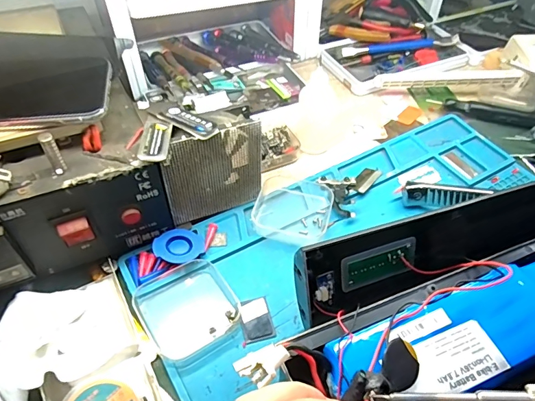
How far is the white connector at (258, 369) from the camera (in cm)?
20.4
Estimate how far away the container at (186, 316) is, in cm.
29.0
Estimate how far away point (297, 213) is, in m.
0.344
